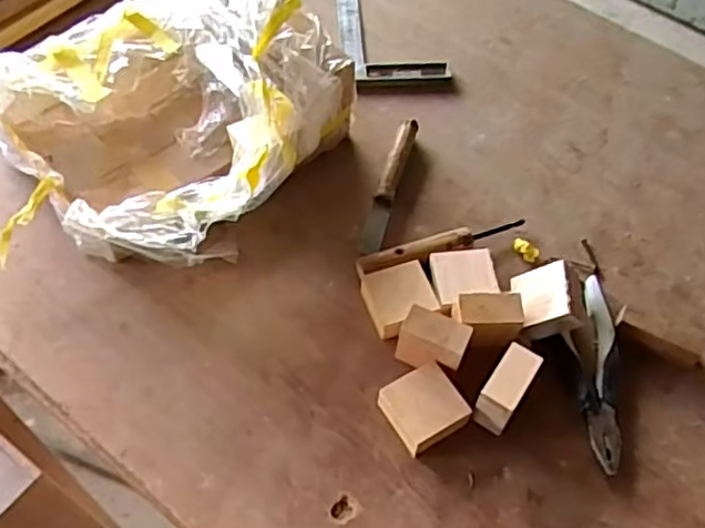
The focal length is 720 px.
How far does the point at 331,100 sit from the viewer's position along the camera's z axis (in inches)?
29.18

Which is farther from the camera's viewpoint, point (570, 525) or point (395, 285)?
point (395, 285)

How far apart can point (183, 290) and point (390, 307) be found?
210 mm

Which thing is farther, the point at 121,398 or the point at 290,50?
the point at 290,50

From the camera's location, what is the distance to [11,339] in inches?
26.52

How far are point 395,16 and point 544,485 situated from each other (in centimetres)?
62.1

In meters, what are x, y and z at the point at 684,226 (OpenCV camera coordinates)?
(0.357, -0.040, 0.770)

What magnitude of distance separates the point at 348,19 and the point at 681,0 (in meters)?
1.295

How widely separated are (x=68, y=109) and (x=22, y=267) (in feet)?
0.571

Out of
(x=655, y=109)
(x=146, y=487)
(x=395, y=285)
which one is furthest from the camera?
(x=655, y=109)

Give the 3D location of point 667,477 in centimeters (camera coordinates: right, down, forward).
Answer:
(27.9, 18.9, 63.4)

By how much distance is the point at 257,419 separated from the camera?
0.646 metres

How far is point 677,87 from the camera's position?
0.862m

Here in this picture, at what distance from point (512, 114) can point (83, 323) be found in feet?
1.755

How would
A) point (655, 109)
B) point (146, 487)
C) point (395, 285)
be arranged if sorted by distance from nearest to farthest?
1. point (146, 487)
2. point (395, 285)
3. point (655, 109)

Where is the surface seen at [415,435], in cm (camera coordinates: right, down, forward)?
(5.5, 14.9, 62.2)

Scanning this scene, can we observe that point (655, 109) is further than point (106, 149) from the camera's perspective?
Yes

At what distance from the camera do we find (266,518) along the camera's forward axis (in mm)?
597

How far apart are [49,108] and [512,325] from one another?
0.527m

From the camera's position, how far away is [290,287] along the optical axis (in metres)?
0.726

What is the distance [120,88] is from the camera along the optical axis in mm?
758

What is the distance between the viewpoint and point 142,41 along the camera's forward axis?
2.464ft

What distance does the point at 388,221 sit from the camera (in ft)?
2.514
